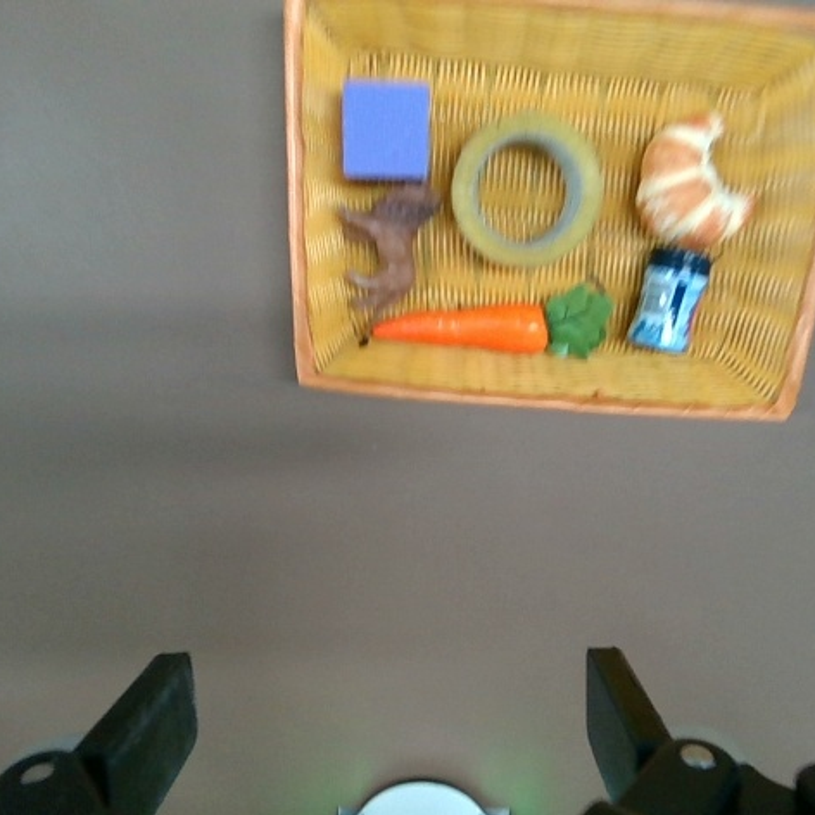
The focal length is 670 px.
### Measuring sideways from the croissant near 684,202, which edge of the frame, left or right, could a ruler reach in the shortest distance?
Right.

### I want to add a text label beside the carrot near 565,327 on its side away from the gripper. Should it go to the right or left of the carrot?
Right.

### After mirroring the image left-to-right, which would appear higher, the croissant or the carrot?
The croissant.

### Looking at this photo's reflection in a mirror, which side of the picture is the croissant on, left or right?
Left.

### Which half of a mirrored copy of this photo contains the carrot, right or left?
Left.

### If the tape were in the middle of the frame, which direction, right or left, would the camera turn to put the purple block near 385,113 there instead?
Left.

